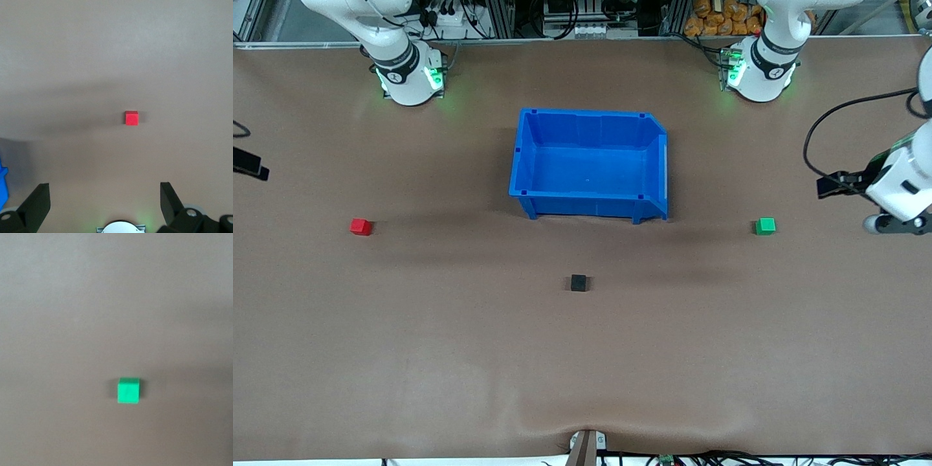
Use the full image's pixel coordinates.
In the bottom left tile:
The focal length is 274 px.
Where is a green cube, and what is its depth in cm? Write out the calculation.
Location: (127, 390)
Opposite edges: (117, 390), (139, 390)
Apparent size = 139 − 117 = 22 px
Actual size ≈ 3.7 cm
Depth = focal length × actual size ÷ apparent size = 274 × 3.7 ÷ 22 = 46.1 cm
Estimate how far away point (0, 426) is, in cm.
51.3
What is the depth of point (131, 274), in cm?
41.3
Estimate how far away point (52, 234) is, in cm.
39.8
